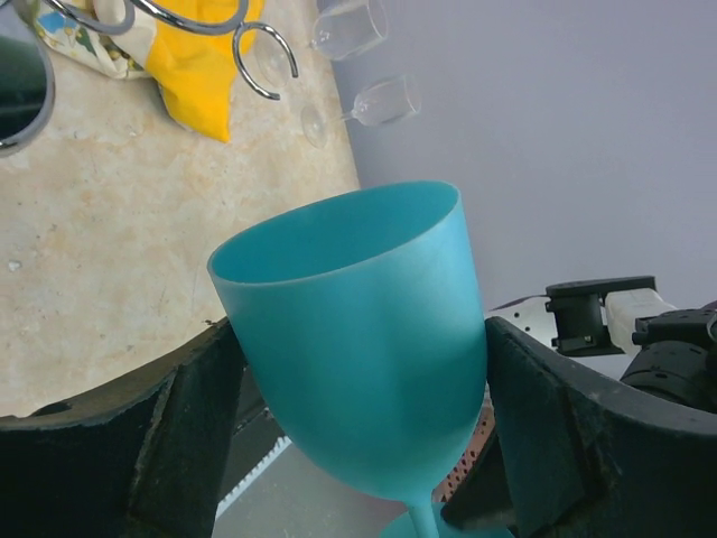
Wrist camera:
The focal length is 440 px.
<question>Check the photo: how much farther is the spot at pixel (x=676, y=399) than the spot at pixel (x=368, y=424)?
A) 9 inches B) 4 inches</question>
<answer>B)</answer>
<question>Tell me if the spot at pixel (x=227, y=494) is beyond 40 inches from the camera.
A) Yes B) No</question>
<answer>B)</answer>
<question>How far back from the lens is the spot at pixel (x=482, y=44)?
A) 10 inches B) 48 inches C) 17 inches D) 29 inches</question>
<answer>D)</answer>
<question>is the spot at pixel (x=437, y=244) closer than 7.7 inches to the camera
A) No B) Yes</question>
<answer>B)</answer>
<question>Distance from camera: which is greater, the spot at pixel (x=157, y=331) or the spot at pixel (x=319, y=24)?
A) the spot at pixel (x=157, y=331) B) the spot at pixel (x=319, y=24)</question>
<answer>B)</answer>
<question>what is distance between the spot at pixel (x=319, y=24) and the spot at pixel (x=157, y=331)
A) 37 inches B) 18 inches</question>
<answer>B)</answer>
